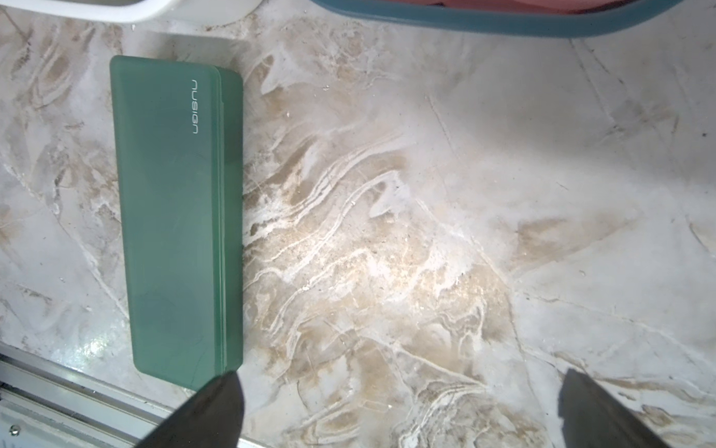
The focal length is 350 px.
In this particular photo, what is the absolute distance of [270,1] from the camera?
0.196 meters

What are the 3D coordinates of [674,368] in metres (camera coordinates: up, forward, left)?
(-0.071, 0.170, -0.167)

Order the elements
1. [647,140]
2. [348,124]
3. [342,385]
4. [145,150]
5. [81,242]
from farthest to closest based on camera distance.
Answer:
[81,242]
[342,385]
[145,150]
[348,124]
[647,140]

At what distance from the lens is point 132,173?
228mm

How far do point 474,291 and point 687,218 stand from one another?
110 millimetres

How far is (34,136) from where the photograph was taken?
0.951ft

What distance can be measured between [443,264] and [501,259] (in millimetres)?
32

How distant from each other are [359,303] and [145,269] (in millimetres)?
139

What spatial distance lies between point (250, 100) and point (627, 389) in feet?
0.870

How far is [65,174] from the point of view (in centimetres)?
28.9

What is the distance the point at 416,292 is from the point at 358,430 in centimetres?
10.9

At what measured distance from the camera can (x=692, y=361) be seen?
0.543 feet

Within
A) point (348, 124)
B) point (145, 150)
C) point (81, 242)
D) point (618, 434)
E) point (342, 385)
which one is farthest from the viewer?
point (81, 242)

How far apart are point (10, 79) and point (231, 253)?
0.708ft

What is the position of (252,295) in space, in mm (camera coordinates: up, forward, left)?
(-44, 255, 70)

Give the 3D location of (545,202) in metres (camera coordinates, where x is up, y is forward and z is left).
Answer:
(0.011, 0.171, -0.098)

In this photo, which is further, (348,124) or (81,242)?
(81,242)

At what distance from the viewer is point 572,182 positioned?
164 millimetres

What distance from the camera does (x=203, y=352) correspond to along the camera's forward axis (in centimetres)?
24.7

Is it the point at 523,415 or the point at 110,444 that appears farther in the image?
the point at 110,444

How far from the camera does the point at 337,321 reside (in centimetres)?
23.6

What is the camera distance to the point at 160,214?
0.229m

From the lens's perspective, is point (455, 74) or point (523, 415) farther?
point (523, 415)
